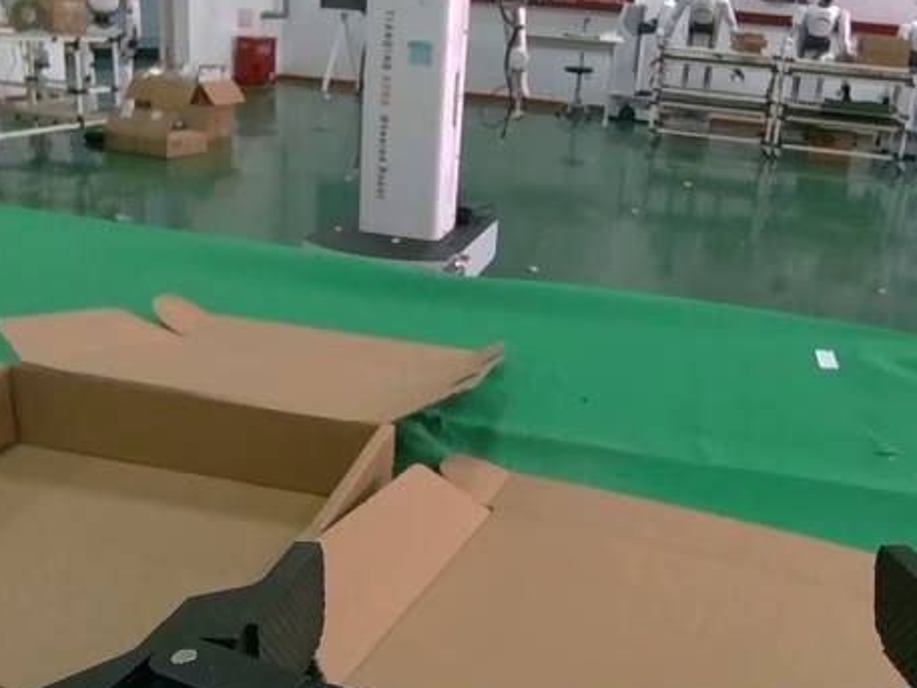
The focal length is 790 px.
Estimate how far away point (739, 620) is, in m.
0.379
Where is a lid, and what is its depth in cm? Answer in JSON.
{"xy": [306, 372], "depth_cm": 57.5}
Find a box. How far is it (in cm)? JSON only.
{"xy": [877, 51], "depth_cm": 581.1}
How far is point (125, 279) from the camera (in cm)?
75.7
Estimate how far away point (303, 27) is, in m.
6.979
